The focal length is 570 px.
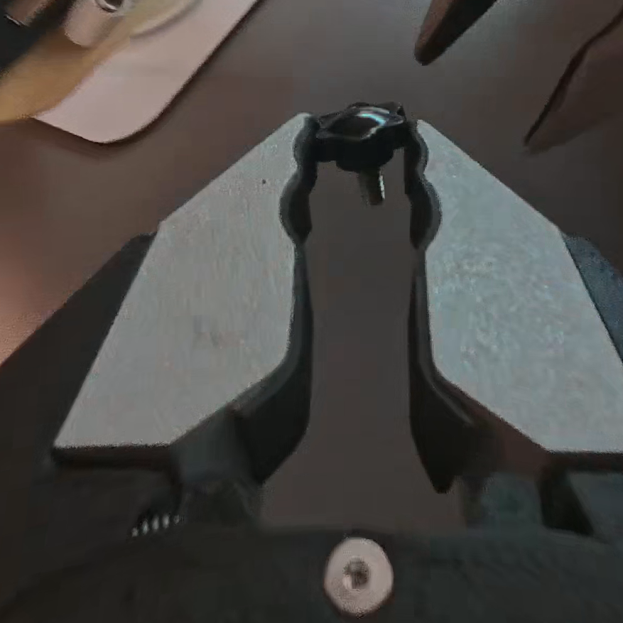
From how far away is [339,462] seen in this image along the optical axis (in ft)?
0.67

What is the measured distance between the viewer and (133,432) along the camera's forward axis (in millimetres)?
73

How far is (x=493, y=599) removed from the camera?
54mm

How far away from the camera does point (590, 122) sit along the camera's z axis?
127 mm

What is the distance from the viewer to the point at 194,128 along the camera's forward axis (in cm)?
29.8

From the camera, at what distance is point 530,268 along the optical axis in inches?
3.40

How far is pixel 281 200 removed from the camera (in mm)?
101

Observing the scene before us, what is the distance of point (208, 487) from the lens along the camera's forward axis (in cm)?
6.7
